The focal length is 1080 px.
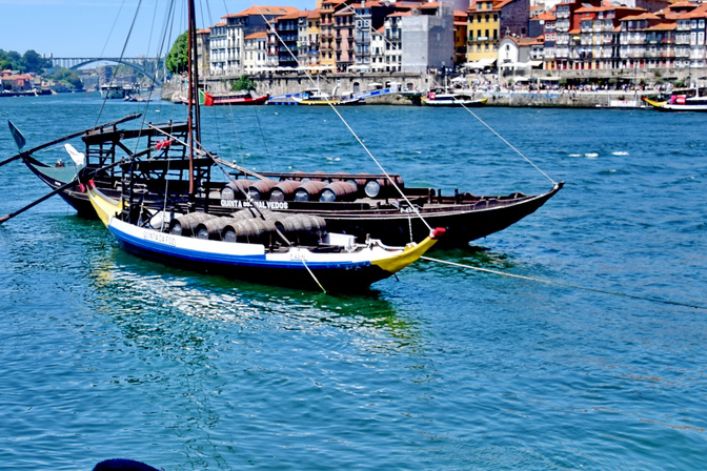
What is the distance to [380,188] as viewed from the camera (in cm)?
3452

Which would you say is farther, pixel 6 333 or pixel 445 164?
pixel 445 164

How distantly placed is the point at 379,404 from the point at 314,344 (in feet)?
15.2

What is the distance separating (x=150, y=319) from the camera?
23.5 metres

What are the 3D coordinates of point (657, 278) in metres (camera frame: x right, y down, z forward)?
(8.01, 1.21, 30.35)

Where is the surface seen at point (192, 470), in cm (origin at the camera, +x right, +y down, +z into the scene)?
(-205, 300, 1346)

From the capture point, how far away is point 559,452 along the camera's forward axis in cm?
1451

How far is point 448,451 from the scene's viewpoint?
14.5 meters

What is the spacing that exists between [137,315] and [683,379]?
37.8 feet

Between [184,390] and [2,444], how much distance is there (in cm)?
407

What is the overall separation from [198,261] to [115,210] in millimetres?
7212

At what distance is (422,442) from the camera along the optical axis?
14892mm

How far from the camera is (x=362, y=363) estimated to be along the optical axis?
19644 mm

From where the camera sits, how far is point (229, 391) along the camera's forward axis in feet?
57.1

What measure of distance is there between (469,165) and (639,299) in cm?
4228

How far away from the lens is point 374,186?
34652 mm

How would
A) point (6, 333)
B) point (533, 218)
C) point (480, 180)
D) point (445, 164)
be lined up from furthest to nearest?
1. point (445, 164)
2. point (480, 180)
3. point (533, 218)
4. point (6, 333)

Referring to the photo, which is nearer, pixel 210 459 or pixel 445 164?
pixel 210 459

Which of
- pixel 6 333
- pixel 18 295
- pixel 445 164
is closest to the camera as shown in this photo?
pixel 6 333

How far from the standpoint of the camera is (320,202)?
3331cm

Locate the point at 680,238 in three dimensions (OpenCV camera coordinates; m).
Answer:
(10.80, 0.18, 38.26)

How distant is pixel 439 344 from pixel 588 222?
21.9 m

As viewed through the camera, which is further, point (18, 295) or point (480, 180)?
point (480, 180)
